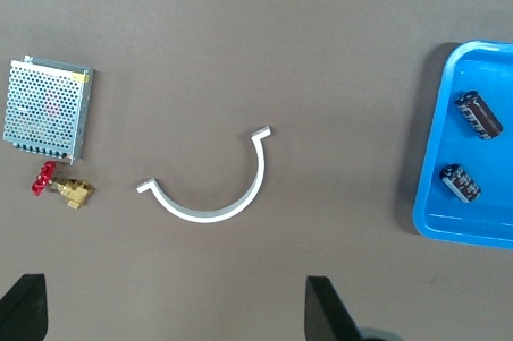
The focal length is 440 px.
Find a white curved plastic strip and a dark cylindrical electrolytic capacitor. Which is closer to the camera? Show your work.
White curved plastic strip: at (203, 216), depth ≈ 61.1 cm
Dark cylindrical electrolytic capacitor: at (470, 103), depth ≈ 55.0 cm
Comparison: 55.0 < 61.1
Closer: dark cylindrical electrolytic capacitor
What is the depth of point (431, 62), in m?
0.572
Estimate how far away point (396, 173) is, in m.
0.602
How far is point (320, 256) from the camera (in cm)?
63.1
